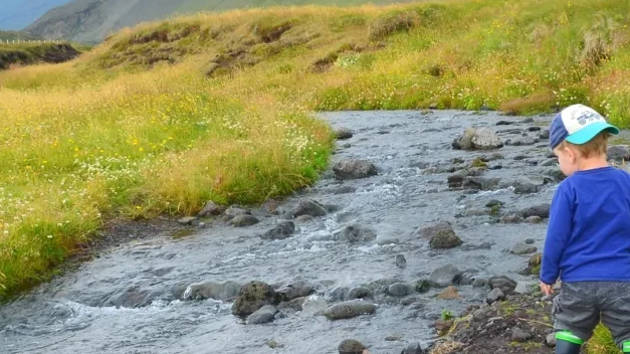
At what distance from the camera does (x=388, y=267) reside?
472 inches

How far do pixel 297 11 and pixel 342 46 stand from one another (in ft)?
39.7

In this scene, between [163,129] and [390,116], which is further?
[390,116]

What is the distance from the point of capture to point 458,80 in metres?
33.1

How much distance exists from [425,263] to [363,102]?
2354cm

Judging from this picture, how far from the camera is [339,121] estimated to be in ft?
100

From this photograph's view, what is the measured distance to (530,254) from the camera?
1158cm

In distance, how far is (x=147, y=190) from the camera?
17.5 meters

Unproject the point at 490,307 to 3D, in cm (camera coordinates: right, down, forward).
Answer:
(204, 151, 944)

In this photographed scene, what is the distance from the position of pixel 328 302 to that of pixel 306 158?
30.4ft

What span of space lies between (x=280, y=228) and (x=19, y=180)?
22.2 feet

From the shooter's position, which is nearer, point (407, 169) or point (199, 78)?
point (407, 169)

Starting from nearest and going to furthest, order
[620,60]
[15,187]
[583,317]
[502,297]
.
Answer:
[583,317], [502,297], [15,187], [620,60]

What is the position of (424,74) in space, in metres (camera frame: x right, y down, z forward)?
(4.93, -4.60, 36.00)

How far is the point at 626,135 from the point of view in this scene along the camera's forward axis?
67.3 ft

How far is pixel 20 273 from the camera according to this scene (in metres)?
12.8

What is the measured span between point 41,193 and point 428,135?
12272 mm

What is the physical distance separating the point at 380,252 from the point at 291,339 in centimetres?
349

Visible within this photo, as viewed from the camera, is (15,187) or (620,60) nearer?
(15,187)

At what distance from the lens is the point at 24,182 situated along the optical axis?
17824mm

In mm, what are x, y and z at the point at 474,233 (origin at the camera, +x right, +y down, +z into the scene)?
(2616, 922, 13240)

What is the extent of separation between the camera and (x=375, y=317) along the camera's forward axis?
33.0 ft

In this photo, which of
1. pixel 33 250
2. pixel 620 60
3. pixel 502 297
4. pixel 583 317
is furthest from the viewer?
pixel 620 60
